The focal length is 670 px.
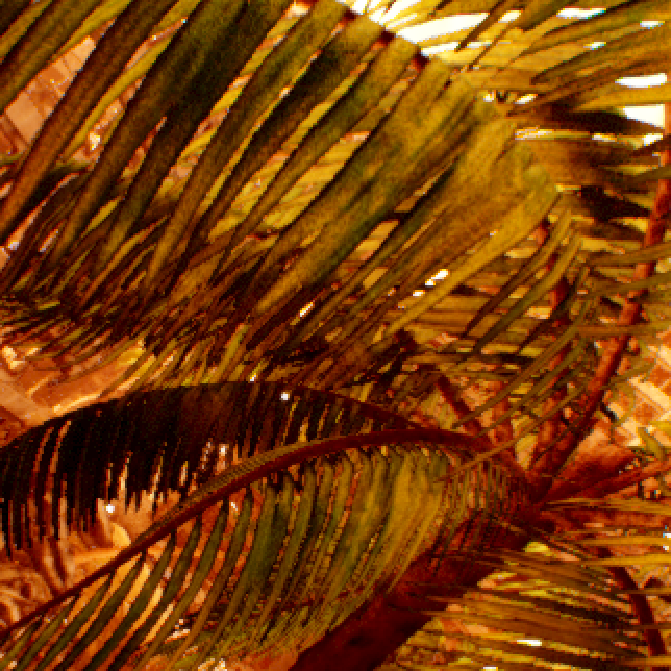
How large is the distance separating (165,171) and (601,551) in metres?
2.28

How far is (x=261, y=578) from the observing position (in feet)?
6.12

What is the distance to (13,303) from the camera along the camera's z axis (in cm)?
514

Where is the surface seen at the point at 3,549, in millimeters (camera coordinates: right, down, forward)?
(-9686, 6191, 17599)

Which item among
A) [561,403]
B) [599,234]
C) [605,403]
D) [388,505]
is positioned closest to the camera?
[388,505]

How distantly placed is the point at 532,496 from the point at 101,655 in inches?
93.1

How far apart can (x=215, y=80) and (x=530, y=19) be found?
3.00ft

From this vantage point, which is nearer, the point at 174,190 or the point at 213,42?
the point at 213,42

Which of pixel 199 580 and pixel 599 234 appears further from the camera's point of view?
pixel 599 234

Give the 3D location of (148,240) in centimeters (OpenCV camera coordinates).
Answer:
(-89, -43, 318)

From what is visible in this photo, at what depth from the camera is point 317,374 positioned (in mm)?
3864

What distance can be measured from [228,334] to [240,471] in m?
1.97

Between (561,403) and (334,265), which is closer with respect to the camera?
(334,265)

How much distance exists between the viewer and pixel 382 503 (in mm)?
2081

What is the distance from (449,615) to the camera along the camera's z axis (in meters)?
2.26

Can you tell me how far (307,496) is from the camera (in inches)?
74.9

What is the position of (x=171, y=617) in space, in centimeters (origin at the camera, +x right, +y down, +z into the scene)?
(-44, 77, 168)

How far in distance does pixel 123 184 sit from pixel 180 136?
1.78 metres

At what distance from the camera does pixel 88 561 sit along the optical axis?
25046 millimetres

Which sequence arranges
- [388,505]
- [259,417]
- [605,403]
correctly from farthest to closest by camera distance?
[605,403]
[259,417]
[388,505]

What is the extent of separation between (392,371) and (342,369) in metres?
0.29

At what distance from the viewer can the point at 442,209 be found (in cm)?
195

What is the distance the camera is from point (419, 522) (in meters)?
2.22
